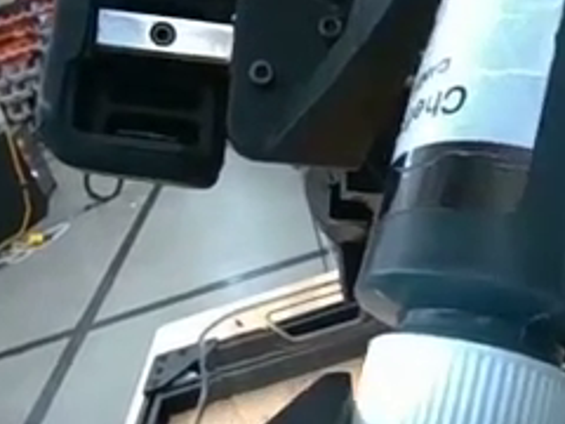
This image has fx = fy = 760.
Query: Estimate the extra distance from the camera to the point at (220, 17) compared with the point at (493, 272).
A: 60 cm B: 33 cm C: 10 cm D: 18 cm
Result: C
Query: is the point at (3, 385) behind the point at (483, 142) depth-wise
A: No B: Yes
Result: B
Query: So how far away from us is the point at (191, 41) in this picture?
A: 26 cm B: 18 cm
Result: B
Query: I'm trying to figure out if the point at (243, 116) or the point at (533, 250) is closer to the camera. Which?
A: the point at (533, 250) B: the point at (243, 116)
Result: A
